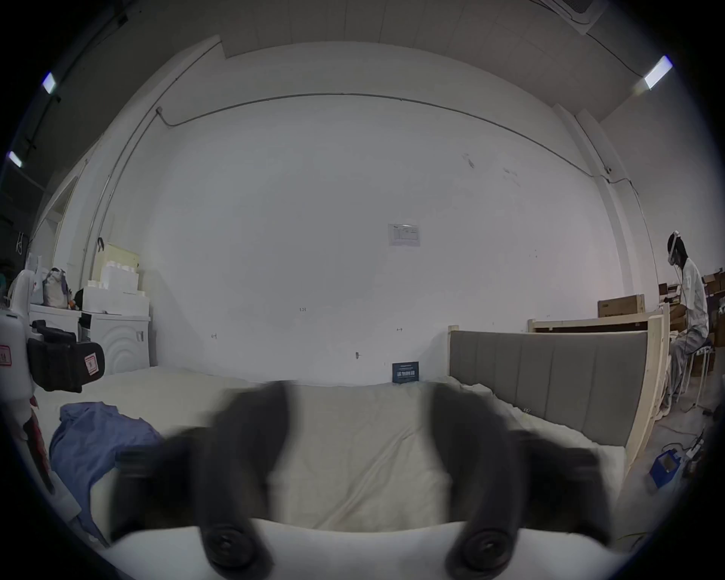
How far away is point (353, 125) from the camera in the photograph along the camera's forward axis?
155.5cm

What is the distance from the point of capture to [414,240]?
1.428 meters

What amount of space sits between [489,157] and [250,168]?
7.393 feet

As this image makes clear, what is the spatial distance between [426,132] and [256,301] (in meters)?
2.063

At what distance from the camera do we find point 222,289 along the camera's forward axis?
1.255m

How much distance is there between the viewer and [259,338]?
4.047 feet

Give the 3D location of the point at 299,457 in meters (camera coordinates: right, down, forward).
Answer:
(-0.169, 0.447, 0.443)

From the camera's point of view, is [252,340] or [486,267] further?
[486,267]

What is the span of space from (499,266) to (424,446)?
148.7cm

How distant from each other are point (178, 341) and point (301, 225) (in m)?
1.253

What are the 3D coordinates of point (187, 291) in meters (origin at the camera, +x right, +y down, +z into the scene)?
(-1.276, 0.007, 1.222)

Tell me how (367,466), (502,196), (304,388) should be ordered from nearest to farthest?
(367,466) → (304,388) → (502,196)

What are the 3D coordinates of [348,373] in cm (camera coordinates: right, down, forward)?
(-8.9, 51.0, 125.4)

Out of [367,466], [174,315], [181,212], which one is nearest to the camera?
[367,466]

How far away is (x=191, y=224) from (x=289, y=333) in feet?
3.953

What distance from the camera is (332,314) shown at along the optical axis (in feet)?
4.274

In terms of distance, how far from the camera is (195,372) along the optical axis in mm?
1134

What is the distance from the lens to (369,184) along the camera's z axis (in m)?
1.463

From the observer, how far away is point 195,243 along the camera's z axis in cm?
127.7

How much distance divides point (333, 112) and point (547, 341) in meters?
2.310

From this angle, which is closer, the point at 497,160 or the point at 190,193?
the point at 190,193

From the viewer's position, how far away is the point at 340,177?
1.451m

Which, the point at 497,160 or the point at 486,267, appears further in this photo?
the point at 497,160
